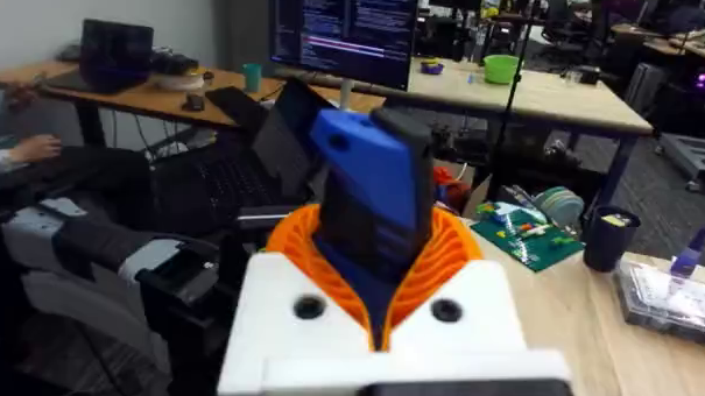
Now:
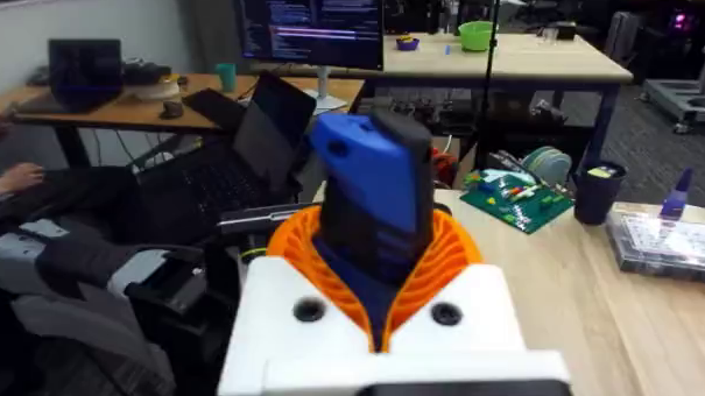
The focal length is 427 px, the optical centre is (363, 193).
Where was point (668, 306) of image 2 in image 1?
[670, 364]
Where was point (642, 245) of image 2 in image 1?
[650, 298]
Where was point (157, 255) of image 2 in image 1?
[171, 245]
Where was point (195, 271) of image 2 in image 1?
[206, 265]
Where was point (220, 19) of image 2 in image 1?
[252, 21]
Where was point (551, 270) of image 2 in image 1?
[555, 312]
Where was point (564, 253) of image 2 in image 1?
[570, 296]
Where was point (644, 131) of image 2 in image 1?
[656, 184]
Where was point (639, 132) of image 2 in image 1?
[650, 184]
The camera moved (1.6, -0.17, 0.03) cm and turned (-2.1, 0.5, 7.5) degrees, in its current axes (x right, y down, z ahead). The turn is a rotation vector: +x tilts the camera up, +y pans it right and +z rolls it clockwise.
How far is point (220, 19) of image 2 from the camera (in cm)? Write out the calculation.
Match in image 1: (252, 21)
Lens distortion: small
Without the rotation = (252, 21) rotated by (2.1, -0.5, -7.5) degrees = (223, 19)
Shift in x = 223 - 220 = 3 px, too small to triangulate
Estimated depth ≈ 286.5 cm
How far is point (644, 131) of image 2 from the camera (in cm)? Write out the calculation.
Match in image 1: (656, 184)
Lens distortion: small
Without the rotation = (656, 184) rotated by (2.1, -0.5, -7.5) degrees = (647, 131)
Shift in x = 647 - 644 = 3 px, too small to triangulate
Estimated depth ≈ 286.8 cm
